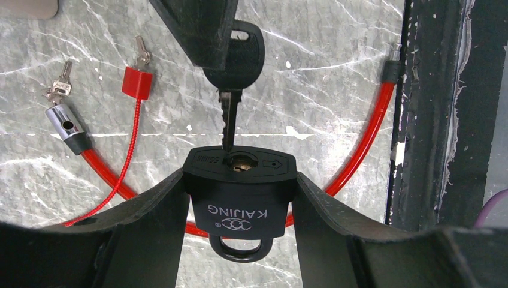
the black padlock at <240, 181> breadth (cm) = 4.9
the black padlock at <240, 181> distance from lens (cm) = 12.0
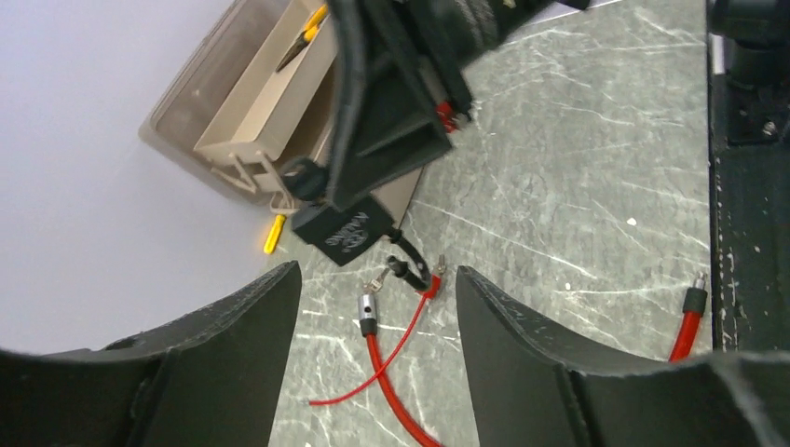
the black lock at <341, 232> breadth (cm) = 5.0
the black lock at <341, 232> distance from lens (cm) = 26.7
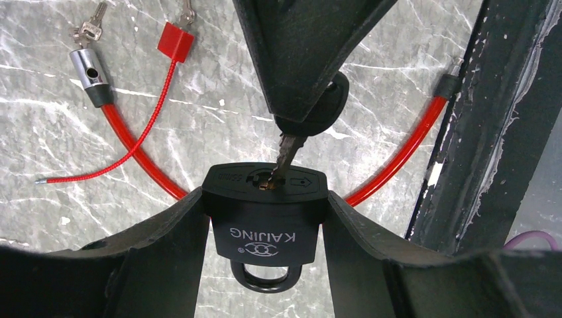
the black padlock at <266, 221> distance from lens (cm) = 12.6
